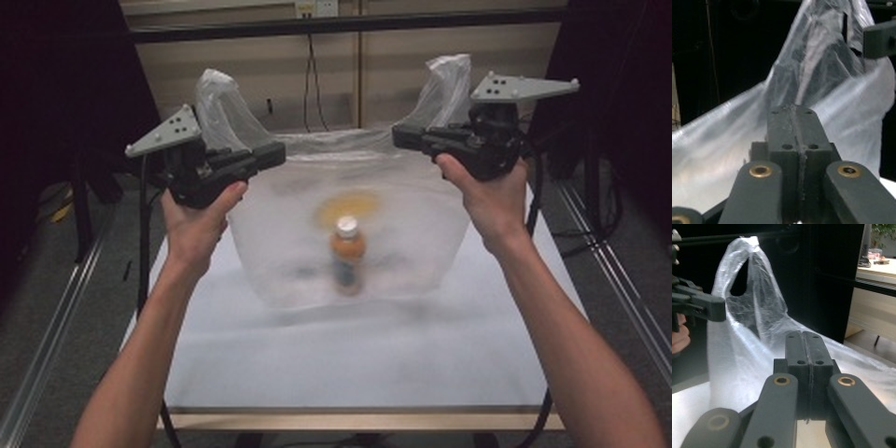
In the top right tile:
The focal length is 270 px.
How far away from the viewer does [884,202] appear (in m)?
0.061

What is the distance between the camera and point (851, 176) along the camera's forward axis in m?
0.070

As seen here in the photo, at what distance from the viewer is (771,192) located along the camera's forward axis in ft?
0.206

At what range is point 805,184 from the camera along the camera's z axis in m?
0.080

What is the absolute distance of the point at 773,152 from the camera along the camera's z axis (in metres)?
0.080

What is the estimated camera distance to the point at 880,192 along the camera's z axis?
0.064m

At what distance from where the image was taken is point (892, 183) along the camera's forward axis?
0.582 m

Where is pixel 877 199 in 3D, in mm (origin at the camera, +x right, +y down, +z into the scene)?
(20, 19, 61)

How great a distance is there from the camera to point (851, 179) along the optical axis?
0.069m

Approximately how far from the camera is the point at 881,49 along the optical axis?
211 mm
